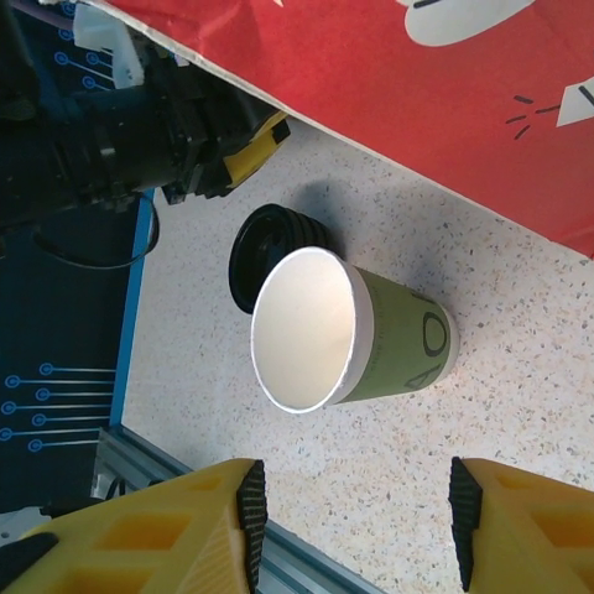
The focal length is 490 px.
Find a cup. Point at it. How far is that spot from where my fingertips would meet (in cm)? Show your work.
Where the fingertips would meet: at (356, 482), depth ≈ 9.3 cm
Cup: at (340, 334), depth ≈ 32.7 cm
Ahead = object depth − fingertip depth = 32.7 − 9.3 = 23.4 cm
Right of the fingertips ≈ -0.7 cm
Down from the fingertips ≈ -1.3 cm
Straight-line distance = √(ahead² + right² + down²) = √(23.4² + (-0.7)² + (-1.3)²) = 23.4 cm
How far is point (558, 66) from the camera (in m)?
0.121
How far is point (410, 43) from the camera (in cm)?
10.9
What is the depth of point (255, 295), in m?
0.404
